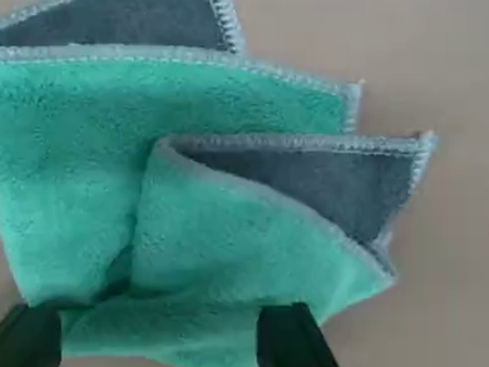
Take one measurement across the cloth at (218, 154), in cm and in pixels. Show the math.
Actual span ≈ 14.0 cm
Edges: (4, 246), (359, 95)
Span in the image = √((359 − 4)² + (246 − 95)²) = 386 px
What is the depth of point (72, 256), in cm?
17.7
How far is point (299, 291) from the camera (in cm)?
16.8
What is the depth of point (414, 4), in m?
0.166
